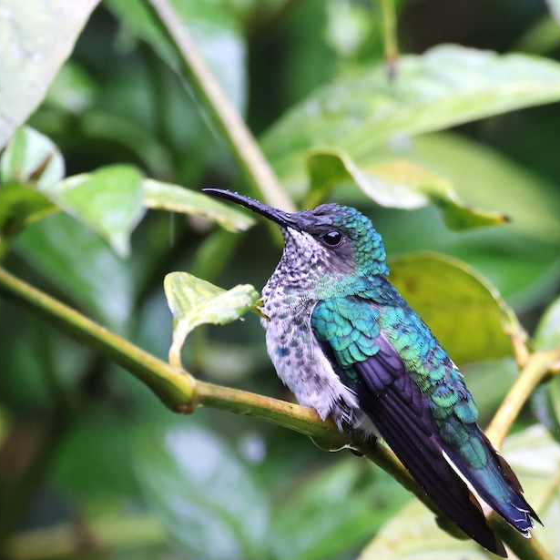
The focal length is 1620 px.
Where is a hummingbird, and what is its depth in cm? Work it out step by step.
Pixel: (380, 365)
Opposite edges: (212, 188), (504, 554)
Span in the image = sqrt((504 - 212)**2 + (554 - 188)**2) = 468 px
Real span ~ 9.6 cm
Distance from the camera = focal length * real span / span in the image = 1620 * 9.6 / 468 = 33.2 cm
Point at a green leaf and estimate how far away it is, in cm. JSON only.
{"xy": [417, 102], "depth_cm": 43.9}
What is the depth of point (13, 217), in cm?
32.0
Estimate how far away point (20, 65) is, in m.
0.322
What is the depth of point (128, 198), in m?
0.337
